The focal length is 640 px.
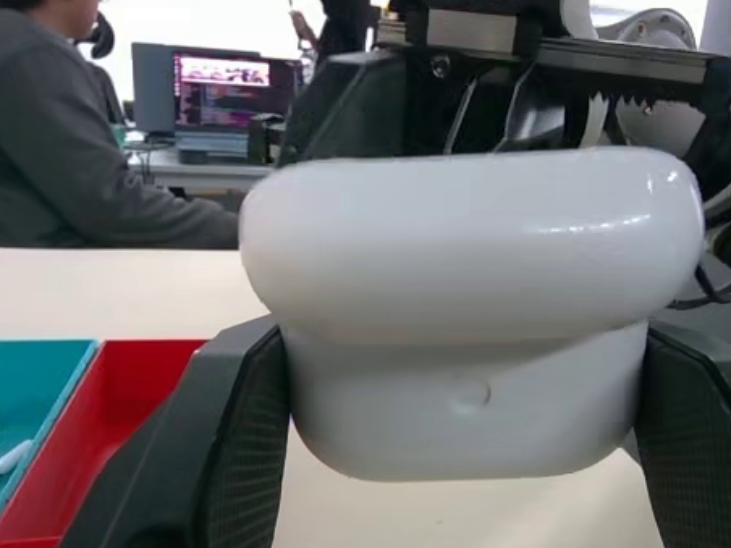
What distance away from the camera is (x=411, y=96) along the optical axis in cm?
15.5

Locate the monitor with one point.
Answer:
(230, 92)

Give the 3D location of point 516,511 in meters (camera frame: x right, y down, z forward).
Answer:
(0.070, 0.111, 0.289)

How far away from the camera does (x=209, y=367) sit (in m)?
0.079

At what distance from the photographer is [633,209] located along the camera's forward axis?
0.070 m

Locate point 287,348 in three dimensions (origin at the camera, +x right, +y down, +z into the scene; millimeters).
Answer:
(-11, 11, 92)

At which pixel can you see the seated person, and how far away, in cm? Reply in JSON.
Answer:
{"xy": [38, 133], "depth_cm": 93.9}

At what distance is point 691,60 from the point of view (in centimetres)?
15.6

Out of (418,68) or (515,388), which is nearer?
(515,388)

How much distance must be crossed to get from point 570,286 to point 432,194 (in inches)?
0.72

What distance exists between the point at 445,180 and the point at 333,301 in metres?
0.019

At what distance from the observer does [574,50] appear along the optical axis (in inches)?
6.12

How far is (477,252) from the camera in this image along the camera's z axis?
0.227 feet

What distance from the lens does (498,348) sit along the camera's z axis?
0.081 metres

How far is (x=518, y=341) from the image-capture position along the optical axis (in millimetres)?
80

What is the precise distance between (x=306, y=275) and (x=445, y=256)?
0.016 metres

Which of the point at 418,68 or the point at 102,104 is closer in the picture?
the point at 418,68

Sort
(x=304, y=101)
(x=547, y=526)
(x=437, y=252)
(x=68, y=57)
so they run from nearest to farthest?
(x=437, y=252), (x=304, y=101), (x=547, y=526), (x=68, y=57)

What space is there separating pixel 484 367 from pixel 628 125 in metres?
0.253
